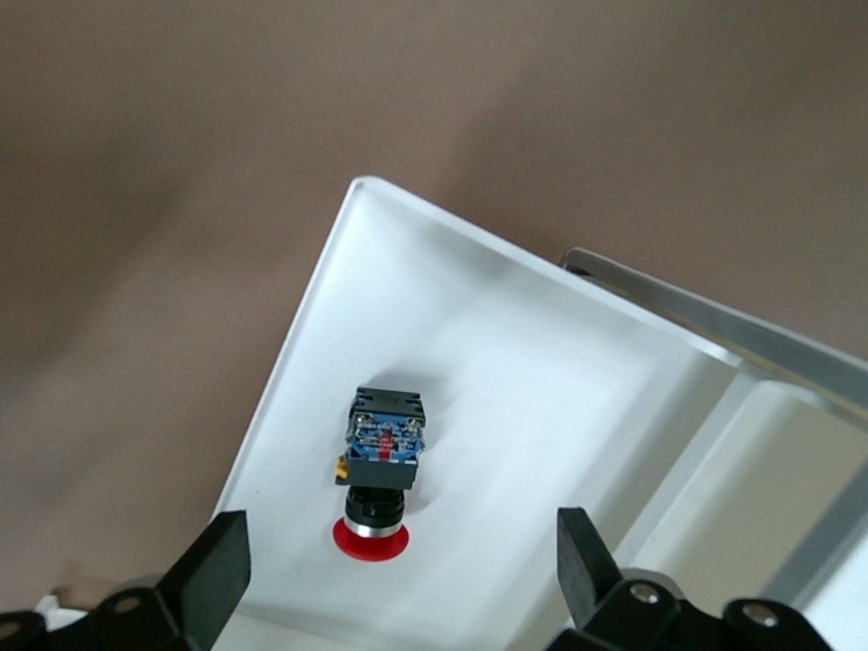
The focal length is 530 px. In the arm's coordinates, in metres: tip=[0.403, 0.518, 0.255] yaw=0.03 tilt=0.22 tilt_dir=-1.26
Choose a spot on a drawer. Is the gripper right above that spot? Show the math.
Drawer: at (543, 368)
Spot straight below the gripper: (400, 398)
Offset right in the picture ≈ 0.072 m
Offset up in the picture ≈ 0.004 m
Picture right, in the arm's axes = (cos(yaw), sin(yaw)) = (cos(0.03), sin(0.03)) = (1.000, 0.030)
Picture up, in the arm's axes = (-sin(yaw), cos(yaw)) = (-0.030, 1.000)
Move = offset right × picture right + offset up × picture up = 0.072 × (1.000, 0.030) + 0.004 × (-0.030, 1.000) = (0.072, 0.006) m
New position = tip + move = (0.403, 0.518) + (0.072, 0.006) = (0.475, 0.524) m
Length of the move = √(0.072² + 0.006²) = 0.072 m
Lined up (within 0.02 m)? 0.072 ≥ 0.02, so no
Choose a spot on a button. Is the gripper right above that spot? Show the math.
Button: at (380, 468)
Spot straight below the gripper: (400, 398)
Offset right in the picture ≈ -0.011 m
Offset up in the picture ≈ -0.028 m
Picture right, in the arm's axes = (cos(yaw), sin(yaw)) = (cos(0.03), sin(0.03)) = (1.000, 0.030)
Picture up, in the arm's axes = (-sin(yaw), cos(yaw)) = (-0.030, 1.000)
Move = offset right × picture right + offset up × picture up = -0.011 × (1.000, 0.030) + (-0.028) × (-0.030, 1.000) = (-0.010, -0.028) m
New position = tip + move = (0.403, 0.518) + (-0.010, -0.028) = (0.393, 0.490) m
Length of the move = √((-0.010)² + (-0.028)²) = 0.030 m
Lined up (within 0.02 m)? 0.030 ≥ 0.02, so no
